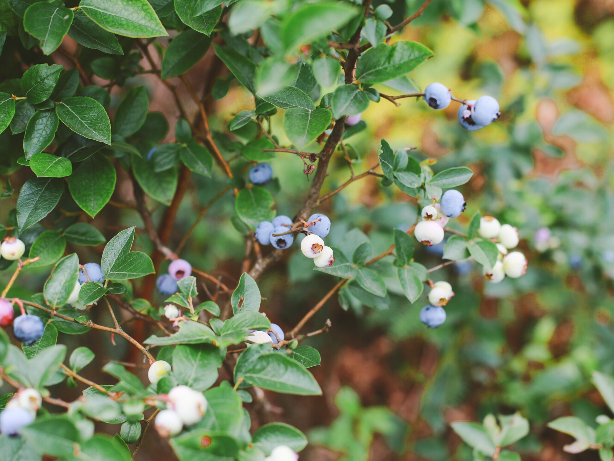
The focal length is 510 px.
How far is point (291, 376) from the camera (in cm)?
18.5
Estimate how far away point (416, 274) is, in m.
0.26
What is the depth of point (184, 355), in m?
0.19
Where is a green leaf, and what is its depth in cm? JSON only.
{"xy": [276, 374], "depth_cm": 18.8}
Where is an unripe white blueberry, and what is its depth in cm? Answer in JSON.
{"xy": [188, 403], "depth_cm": 16.7}
